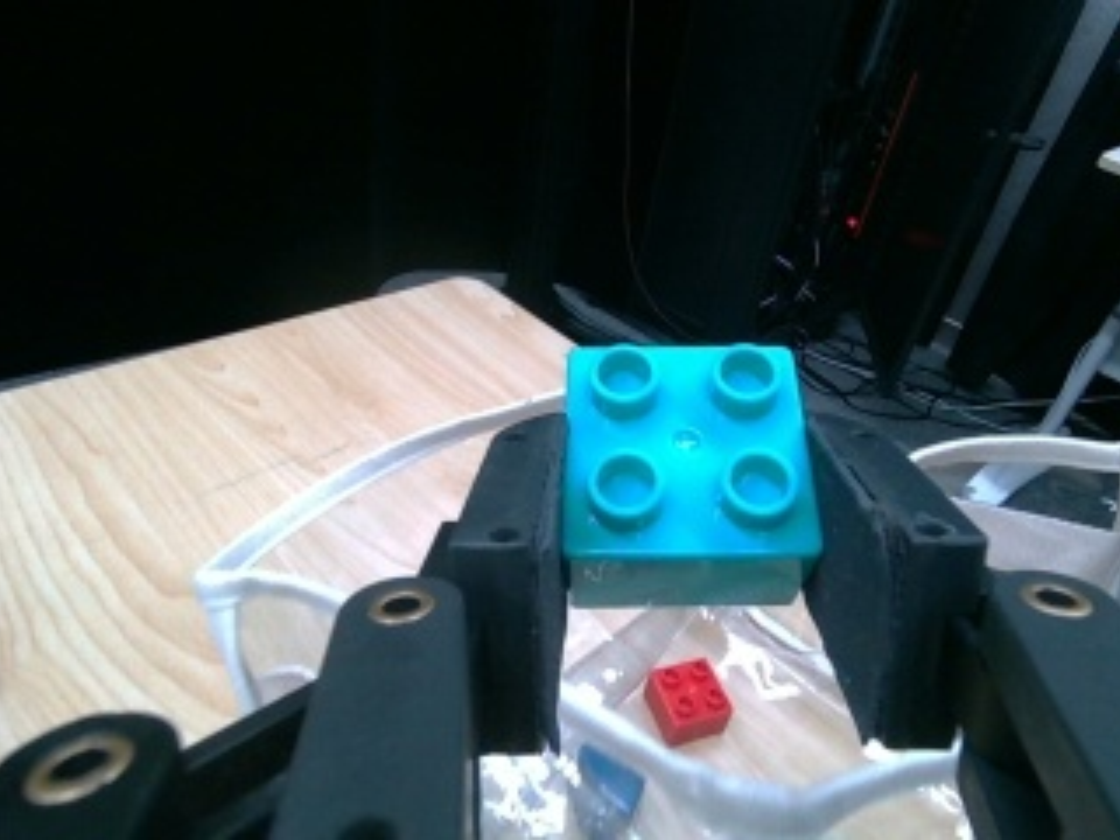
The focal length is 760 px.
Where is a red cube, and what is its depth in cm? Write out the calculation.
Pixel: (687, 698)
Edge pixels: (678, 667), (698, 738)
Size in pixels = √((698 - 678)² + (738 - 667)²) = 74 px
Physical size ≈ 3.3 cm
Depth = focal length · physical size / size in pixels = 760 · 3.3 / 74 = 33.9 cm
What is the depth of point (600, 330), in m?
1.857
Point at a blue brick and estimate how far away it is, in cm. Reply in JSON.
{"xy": [687, 491], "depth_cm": 9.7}
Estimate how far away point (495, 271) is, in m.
1.831
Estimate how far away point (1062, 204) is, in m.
1.763
